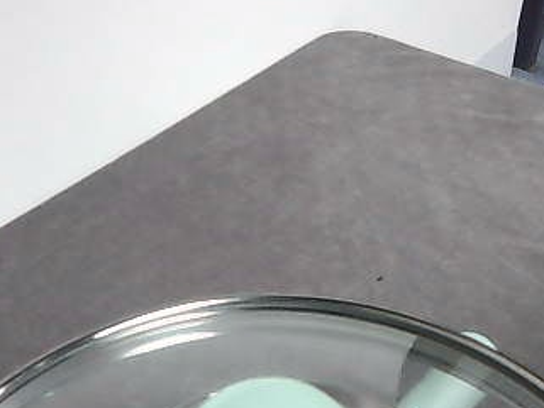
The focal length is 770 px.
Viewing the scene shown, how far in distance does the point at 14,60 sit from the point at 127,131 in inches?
5.91

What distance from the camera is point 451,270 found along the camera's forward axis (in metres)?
0.620

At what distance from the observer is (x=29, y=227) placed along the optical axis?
0.657 m

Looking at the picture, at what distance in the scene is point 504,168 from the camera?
0.736 meters

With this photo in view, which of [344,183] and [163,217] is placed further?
[344,183]

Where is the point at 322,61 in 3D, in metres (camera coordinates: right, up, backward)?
(0.058, 0.162, -0.907)

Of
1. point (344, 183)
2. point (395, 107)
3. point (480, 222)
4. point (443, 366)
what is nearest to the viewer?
point (443, 366)

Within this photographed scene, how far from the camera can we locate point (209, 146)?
762 mm

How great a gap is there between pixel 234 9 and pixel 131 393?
66.9 centimetres

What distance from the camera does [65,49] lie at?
2.143ft

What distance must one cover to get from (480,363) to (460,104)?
682 mm

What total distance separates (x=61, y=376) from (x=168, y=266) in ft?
1.445

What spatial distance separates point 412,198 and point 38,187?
0.332 m

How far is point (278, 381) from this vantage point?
121 mm

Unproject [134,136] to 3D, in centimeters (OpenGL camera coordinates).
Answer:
(-13.3, 6.5, -75.7)

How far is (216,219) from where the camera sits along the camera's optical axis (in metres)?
0.670

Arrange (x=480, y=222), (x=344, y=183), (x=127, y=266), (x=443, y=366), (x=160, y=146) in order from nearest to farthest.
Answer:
(x=443, y=366)
(x=127, y=266)
(x=480, y=222)
(x=344, y=183)
(x=160, y=146)

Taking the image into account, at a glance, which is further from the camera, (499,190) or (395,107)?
(395,107)

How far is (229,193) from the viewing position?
0.700 m

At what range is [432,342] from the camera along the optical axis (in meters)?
0.186

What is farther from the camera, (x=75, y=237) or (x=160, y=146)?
(x=160, y=146)

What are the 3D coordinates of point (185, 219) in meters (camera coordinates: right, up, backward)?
(-0.075, -0.013, -0.669)

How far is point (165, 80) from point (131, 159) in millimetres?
86
